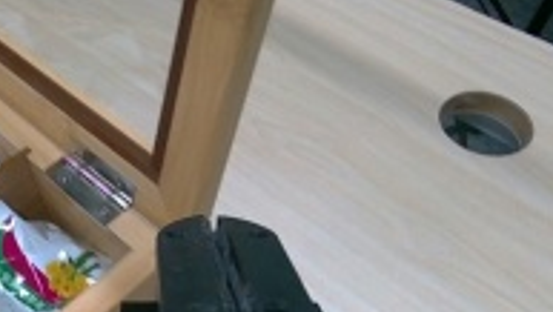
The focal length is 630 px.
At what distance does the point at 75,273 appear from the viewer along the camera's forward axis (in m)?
0.227

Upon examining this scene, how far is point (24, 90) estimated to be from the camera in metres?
0.254

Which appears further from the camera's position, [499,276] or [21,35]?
[21,35]

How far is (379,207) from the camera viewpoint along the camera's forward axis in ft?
1.105

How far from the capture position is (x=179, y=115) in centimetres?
20.3

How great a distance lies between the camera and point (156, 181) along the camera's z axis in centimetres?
22.2

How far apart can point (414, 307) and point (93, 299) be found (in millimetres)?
159

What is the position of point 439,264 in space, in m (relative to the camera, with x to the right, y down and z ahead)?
(0.077, 0.053, 0.317)

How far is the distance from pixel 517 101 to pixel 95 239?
266mm

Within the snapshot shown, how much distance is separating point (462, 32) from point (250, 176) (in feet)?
0.589

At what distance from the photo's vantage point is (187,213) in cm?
21.8

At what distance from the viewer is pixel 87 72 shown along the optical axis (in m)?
0.382

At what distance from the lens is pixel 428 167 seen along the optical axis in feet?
1.171

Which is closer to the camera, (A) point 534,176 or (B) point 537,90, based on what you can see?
(A) point 534,176

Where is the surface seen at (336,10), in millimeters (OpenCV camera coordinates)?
(37, -96, 441)

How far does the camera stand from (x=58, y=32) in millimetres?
406

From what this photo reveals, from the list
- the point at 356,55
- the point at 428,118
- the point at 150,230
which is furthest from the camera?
the point at 356,55

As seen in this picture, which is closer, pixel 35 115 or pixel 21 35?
pixel 35 115

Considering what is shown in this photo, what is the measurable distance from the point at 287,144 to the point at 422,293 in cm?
10.9

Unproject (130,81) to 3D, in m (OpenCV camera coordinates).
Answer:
(-0.090, -0.046, 0.381)

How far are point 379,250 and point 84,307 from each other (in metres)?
0.164

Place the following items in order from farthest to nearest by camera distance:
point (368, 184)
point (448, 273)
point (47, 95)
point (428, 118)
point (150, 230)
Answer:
point (428, 118), point (368, 184), point (448, 273), point (47, 95), point (150, 230)
